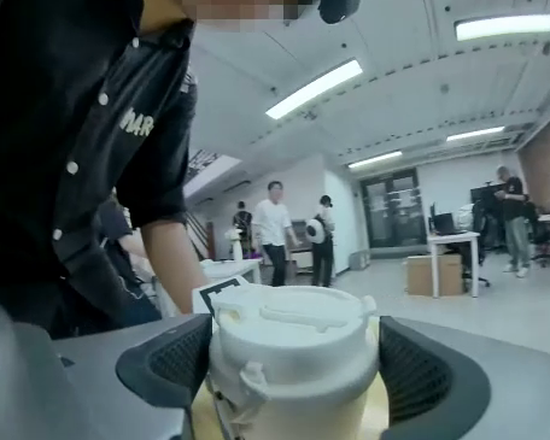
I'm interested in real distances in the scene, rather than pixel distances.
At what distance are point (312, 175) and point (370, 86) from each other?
7.441ft

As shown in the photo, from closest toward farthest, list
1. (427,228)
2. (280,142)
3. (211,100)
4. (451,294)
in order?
(451,294) < (211,100) < (280,142) < (427,228)

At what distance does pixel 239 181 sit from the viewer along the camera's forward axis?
5551 millimetres

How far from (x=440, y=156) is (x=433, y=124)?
1351mm

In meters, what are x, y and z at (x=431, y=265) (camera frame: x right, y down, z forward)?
(2.010, 0.589, 1.829)

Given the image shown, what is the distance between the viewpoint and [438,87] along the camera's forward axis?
170.5cm

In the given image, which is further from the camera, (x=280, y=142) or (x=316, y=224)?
(x=280, y=142)

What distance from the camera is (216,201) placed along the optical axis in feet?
21.190

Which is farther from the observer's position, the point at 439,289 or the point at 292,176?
the point at 292,176

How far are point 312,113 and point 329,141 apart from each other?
155.5cm

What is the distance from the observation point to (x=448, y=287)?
1.629 m

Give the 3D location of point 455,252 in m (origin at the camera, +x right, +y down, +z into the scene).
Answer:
(2.421, 0.428, 1.765)

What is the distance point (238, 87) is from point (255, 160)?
2.262 meters

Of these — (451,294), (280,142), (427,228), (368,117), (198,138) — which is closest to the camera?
(451,294)

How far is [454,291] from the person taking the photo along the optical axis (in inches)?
61.66

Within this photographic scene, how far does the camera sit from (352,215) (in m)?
4.834

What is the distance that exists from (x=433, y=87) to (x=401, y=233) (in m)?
4.106

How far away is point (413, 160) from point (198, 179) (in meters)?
6.269

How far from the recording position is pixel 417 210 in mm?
4363

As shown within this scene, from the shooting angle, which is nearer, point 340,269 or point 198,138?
point 198,138

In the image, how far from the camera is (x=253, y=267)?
1742 millimetres

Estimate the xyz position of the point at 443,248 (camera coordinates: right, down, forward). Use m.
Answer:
(2.466, 0.415, 2.025)

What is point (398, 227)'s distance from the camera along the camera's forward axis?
476.5 centimetres
